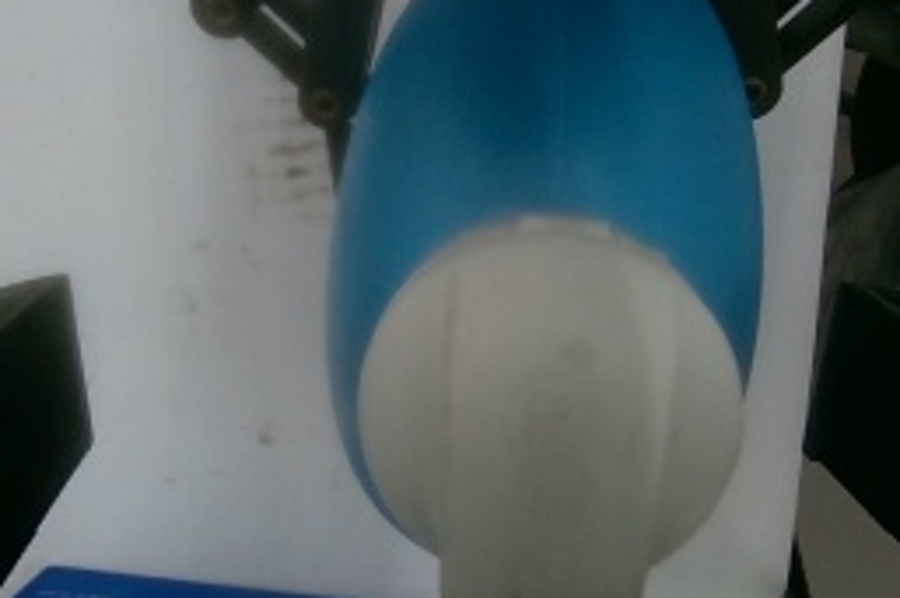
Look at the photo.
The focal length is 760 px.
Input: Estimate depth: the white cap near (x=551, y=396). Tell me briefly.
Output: Roughly 0.048 m from the viewpoint.
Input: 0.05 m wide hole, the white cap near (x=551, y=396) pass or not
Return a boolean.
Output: True
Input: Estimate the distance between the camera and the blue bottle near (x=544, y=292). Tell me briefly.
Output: 0.050 m, roughly.
